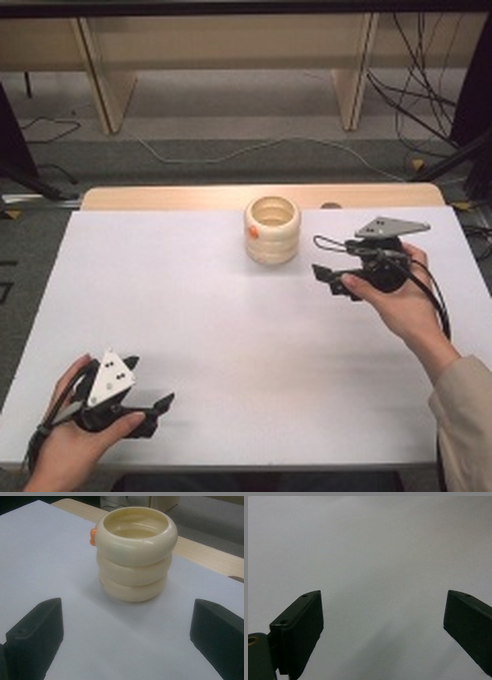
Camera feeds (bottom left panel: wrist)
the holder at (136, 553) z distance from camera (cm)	19.8
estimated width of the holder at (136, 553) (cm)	9.3
